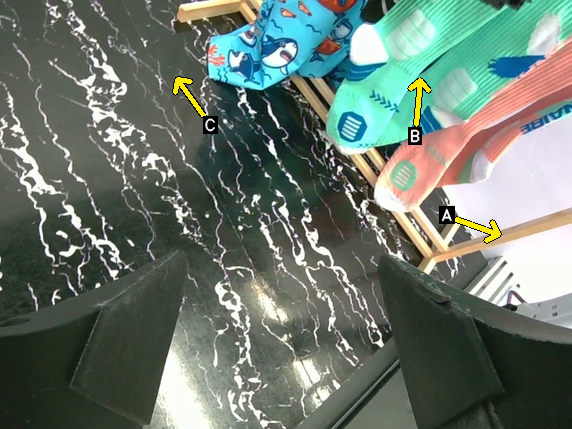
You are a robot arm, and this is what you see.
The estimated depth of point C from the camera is 0.520 meters.
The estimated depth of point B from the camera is 0.475 meters.
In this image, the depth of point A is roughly 0.543 meters.
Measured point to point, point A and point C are 0.550 meters apart.
